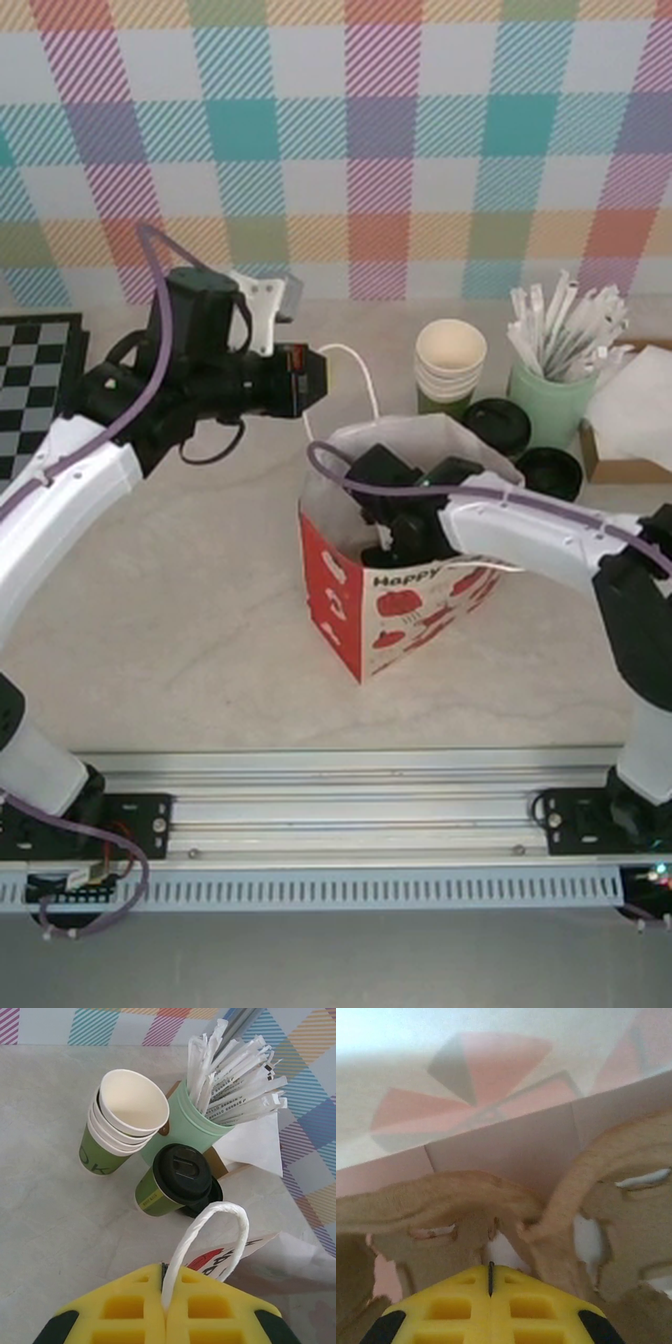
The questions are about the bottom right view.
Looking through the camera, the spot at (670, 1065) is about 103 millimetres away.
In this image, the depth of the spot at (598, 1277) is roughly 128 millimetres.
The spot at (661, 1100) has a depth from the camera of 107 millimetres.
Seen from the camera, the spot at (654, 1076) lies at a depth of 104 millimetres.
